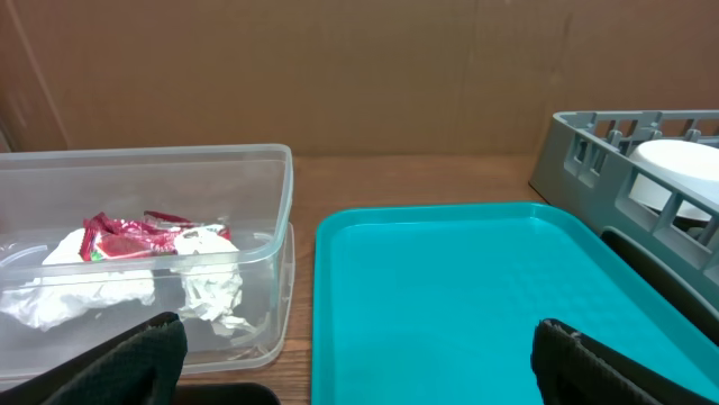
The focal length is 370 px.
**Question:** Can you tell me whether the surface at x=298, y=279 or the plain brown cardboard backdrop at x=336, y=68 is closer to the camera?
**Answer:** surface at x=298, y=279

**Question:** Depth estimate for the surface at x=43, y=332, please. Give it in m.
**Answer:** 0.270

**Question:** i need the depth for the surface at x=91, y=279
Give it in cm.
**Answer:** 21.9

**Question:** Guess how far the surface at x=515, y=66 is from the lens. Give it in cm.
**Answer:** 56.0

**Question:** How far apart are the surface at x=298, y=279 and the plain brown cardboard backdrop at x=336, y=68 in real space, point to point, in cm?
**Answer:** 33.9

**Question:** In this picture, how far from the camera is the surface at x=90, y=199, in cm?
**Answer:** 38.0

